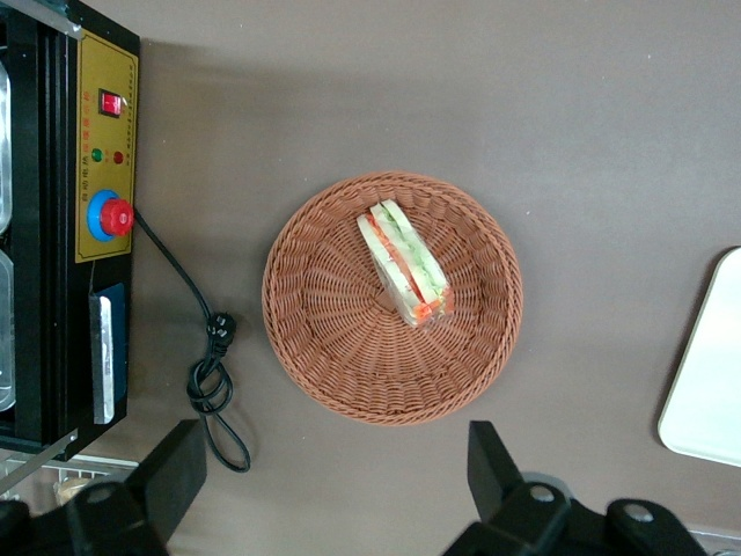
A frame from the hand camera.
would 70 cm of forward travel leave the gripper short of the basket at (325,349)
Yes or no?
No.
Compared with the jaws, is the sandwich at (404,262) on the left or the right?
Right.
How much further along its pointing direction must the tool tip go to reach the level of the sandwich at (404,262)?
29.7 cm.
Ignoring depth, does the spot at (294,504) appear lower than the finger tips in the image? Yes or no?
Yes.
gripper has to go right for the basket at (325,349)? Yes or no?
No.
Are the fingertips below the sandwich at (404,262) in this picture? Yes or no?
Yes.
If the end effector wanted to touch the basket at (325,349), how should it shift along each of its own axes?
Left: 4.6 cm; down: 9.7 cm; forward: 39.6 cm.
